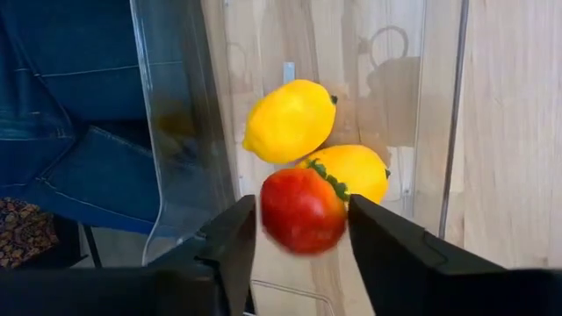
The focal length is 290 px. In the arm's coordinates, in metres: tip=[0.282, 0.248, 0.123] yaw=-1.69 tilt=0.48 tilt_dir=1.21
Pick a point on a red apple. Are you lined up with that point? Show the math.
Red apple: pixel (303, 211)
Going straight down, the gripper lands at: (308, 207)
Gap right in the image ≈ 0.005 m
Gap up in the image ≈ 0.007 m
Image right, in the arm's axes = (cos(yaw), sin(yaw)) = (cos(-1.69), sin(-1.69)) = (-0.119, -0.993)
Image up, in the arm's axes = (-sin(yaw), cos(yaw)) = (0.993, -0.119)
Move = gap right × image right + gap up × image up = 0.005 × (-0.119, -0.993) + 0.007 × (0.993, -0.119) = (0.006, -0.006) m
Goal = tip + move = (0.282, 0.248) + (0.006, -0.006) = (0.288, 0.242) m
Distance to move = √(0.006² + (-0.006)²) = 0.008 m
Lined up (within 0.02 m)? 0.008 < 0.02, so yes
